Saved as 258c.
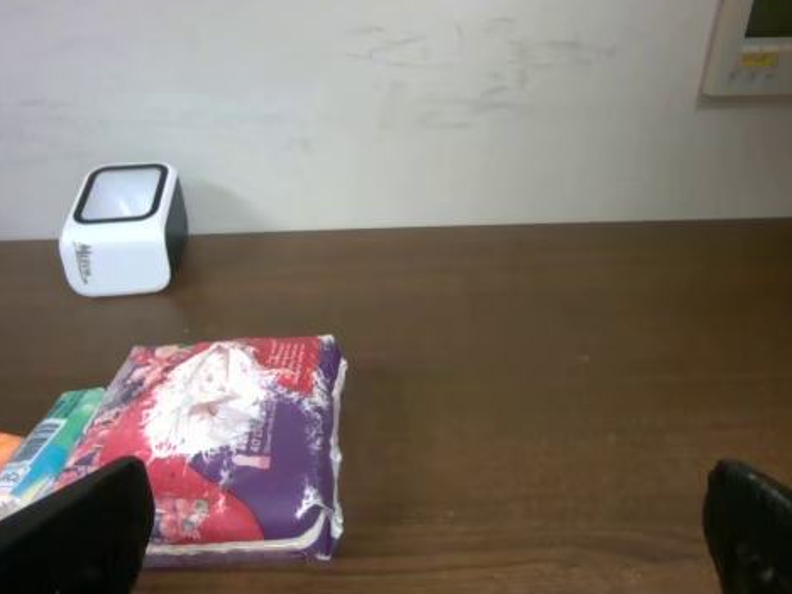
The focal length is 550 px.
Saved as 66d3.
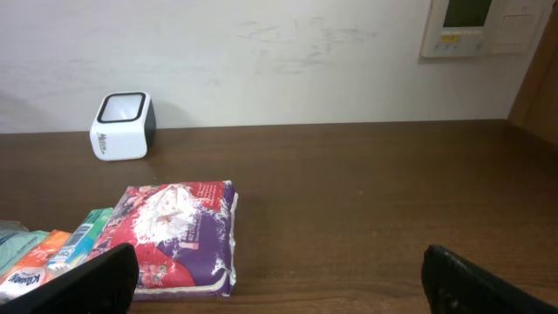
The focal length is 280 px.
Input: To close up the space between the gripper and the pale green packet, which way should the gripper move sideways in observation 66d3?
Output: Left.
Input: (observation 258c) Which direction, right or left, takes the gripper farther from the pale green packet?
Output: Right.
